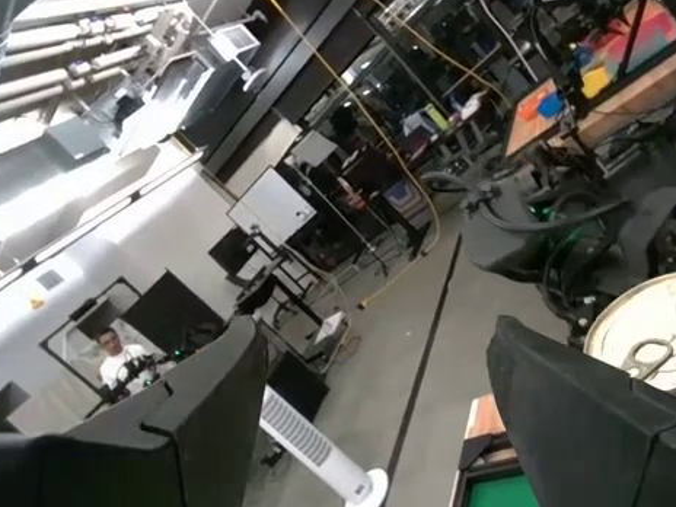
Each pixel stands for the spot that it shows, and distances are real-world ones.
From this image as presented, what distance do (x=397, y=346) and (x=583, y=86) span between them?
2248 millimetres

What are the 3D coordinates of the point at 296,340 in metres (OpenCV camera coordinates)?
(-0.441, 0.917, 4.968)

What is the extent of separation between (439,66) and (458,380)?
291.7 centimetres

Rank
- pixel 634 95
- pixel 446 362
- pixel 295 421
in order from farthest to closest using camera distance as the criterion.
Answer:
pixel 446 362 > pixel 295 421 > pixel 634 95

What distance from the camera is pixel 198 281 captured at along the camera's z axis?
14.996 ft

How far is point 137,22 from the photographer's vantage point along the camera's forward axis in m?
3.283

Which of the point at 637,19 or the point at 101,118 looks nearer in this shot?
the point at 637,19

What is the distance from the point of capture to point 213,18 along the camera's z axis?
168.01 inches

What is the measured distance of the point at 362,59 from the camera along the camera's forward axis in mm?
4452

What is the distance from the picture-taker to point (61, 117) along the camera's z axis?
11.460 ft

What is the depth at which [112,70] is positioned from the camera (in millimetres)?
3454

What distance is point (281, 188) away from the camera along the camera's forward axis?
508.5cm

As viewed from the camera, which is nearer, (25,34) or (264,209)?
(25,34)

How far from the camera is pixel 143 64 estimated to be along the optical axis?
12.228 feet

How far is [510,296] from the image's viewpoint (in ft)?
9.406

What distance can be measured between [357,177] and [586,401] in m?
4.453

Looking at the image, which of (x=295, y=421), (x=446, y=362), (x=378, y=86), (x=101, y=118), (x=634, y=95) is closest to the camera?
(x=634, y=95)

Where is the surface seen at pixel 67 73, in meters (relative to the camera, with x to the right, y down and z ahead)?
(-1.807, -1.201, 3.117)

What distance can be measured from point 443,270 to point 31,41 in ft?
10.611

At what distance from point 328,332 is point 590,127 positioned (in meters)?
3.228

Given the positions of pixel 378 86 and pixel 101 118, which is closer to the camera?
pixel 101 118

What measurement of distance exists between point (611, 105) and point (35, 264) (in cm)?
380.0

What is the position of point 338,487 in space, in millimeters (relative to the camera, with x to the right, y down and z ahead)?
(3, 1181, 2351)
